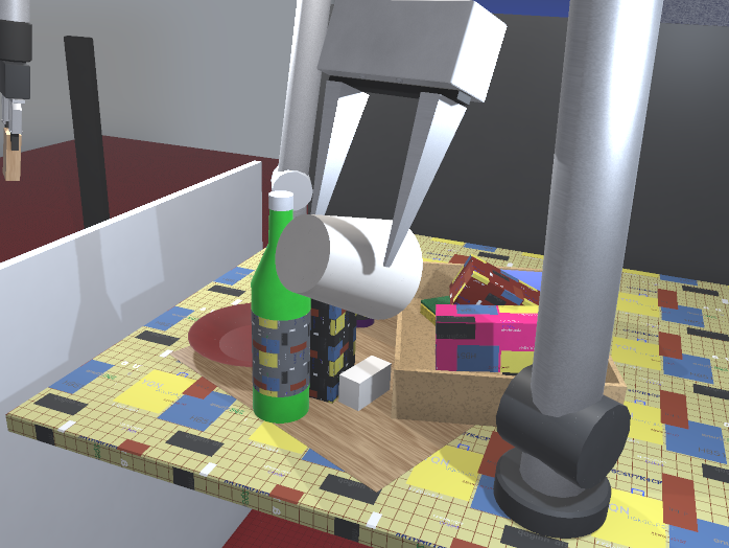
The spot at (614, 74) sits 22.7 in from the camera.
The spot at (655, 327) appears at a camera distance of 48.9 in.
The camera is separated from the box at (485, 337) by 38.3 in.
